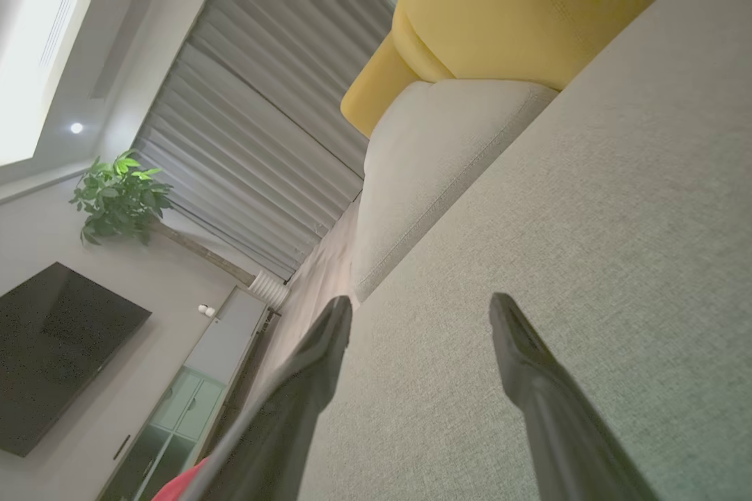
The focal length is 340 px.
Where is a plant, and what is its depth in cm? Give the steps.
Pixel: (120, 198)
Endpoints: (92, 243), (143, 168)
Size in pixels = sqrt((143 - 92)**2 + (243 - 168)**2) = 91 px
True size ~ 76.0 cm
Distance = focal length * true size / size in pixels = 340 * 76.0 / 91 = 284.0 cm
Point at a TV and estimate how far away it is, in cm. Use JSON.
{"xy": [40, 355], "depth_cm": 193.8}
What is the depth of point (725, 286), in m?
0.145
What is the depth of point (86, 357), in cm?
212.1
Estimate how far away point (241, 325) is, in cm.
283.5
